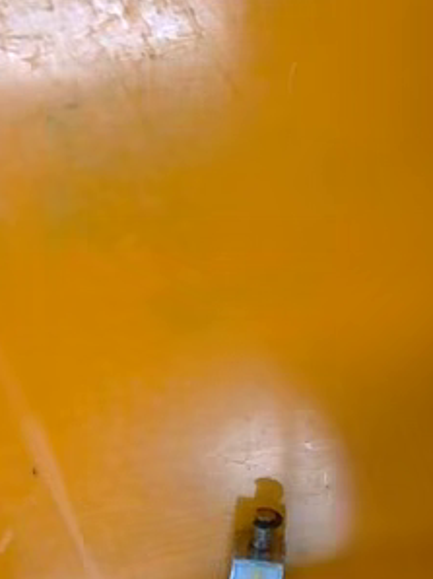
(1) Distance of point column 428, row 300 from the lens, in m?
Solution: That's 0.141 m.
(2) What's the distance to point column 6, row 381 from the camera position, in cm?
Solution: Roughly 15.3 cm.
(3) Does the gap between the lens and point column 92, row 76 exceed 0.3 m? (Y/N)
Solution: N
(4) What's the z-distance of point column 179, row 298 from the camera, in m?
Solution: 0.144 m or so.
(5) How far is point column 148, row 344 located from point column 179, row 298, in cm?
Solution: About 1.2 cm.
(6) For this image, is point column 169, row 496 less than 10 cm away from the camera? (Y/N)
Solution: N
